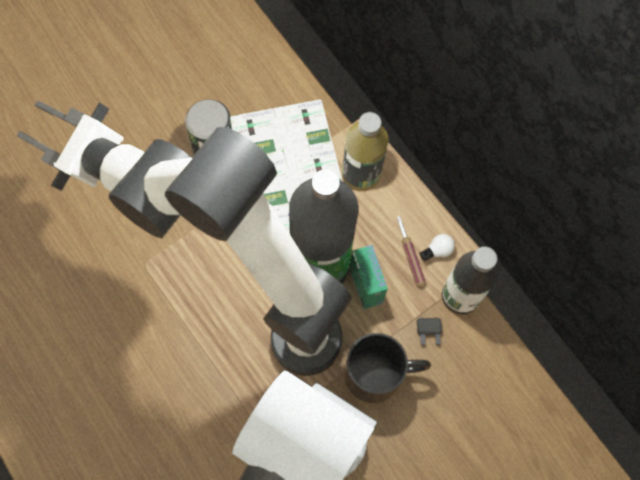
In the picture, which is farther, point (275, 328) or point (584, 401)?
point (584, 401)

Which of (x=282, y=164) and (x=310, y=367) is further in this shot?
(x=282, y=164)

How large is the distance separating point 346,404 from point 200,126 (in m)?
0.449

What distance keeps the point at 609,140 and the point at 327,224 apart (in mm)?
616

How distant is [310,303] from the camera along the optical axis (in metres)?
0.990

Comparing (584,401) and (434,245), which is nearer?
(434,245)

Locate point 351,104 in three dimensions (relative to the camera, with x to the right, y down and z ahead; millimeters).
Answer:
(83, -356, 2183)

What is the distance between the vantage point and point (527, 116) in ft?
5.091

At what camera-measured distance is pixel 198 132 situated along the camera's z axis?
3.907 ft

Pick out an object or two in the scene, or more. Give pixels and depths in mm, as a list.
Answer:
- bottle [470, 281]: 1108 mm
- mug [378, 367]: 1196 mm

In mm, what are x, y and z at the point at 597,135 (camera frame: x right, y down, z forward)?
(466, -175, 1393)

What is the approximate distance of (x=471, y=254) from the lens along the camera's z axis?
3.647 ft

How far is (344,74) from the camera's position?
7.263ft

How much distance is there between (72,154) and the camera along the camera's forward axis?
1007 millimetres

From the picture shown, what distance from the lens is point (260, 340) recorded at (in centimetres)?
121.0

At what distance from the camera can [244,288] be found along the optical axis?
123.6 cm

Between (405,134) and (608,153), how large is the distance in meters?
0.772

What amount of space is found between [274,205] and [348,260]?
17.7 centimetres
